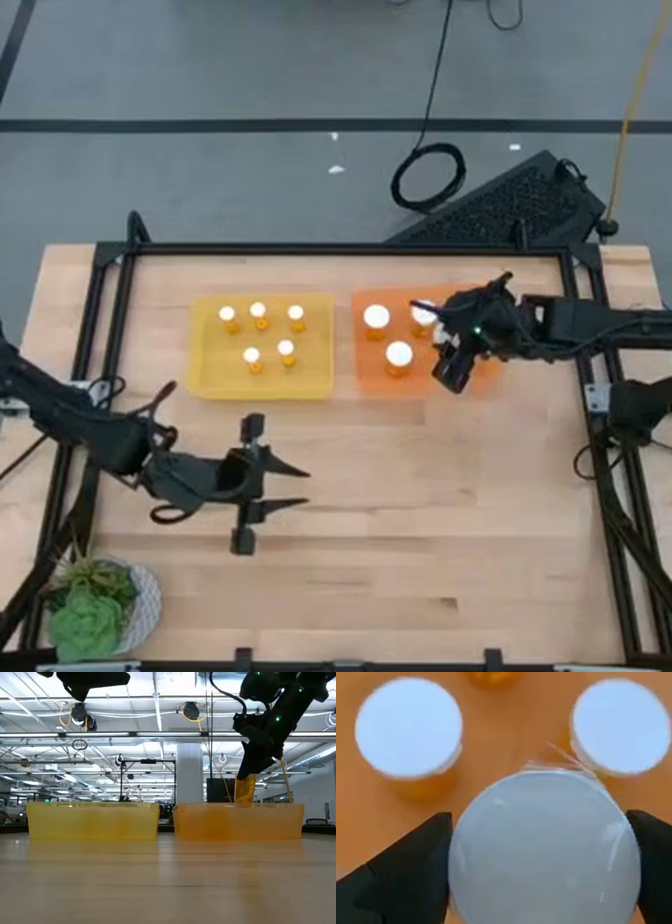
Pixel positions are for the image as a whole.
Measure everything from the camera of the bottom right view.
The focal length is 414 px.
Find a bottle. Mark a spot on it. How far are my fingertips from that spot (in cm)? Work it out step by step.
Where the fingertips would meet: pixel (536, 827), depth ≈ 10.9 cm
Bottle: pixel (542, 868), depth ≈ 9.1 cm
Ahead = object depth - fingertip depth = 9.1 - 10.9 = -1.8 cm
Right of the fingertips ≈ 0.0 cm
Down from the fingertips ≈ 0.6 cm
Total distance = √(ahead² + right² + down²) = √((-1.8)² + 0.0² + 0.6²) = 1.9 cm
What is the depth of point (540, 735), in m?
0.25
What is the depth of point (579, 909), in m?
0.09
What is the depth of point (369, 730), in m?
0.17
